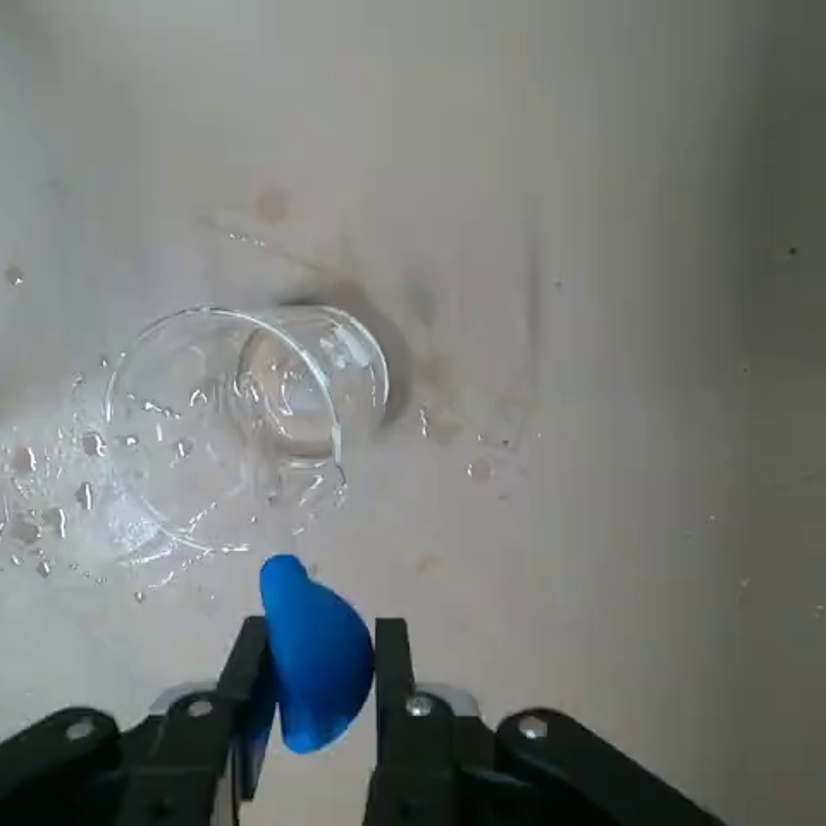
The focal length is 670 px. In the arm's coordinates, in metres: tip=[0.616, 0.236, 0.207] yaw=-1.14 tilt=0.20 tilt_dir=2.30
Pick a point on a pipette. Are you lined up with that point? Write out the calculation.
Pipette: at (314, 654)
Spot straight below the gripper: (327, 649)
Gap right in the image ~ 0.002 m
Gap up in the image ~ 0.009 m
Image right, in the arm's axes = (cos(yaw), sin(yaw)) = (cos(-1.14), sin(-1.14)) = (0.418, -0.909)
Image up, in the arm's axes = (-sin(yaw), cos(yaw)) = (0.909, 0.418)
Move = gap right * image right + gap up * image up = 0.002 * (0.418, -0.909) + 0.009 * (0.909, 0.418) = (0.009, 0.002) m
New position = tip + move = (0.616, 0.236) + (0.009, 0.002) = (0.625, 0.238) m
Distance to move = sqrt(0.009**2 + 0.002**2) = 0.009 m
Lined up (within 0.02 m)? 0.009 < 0.02, so yes
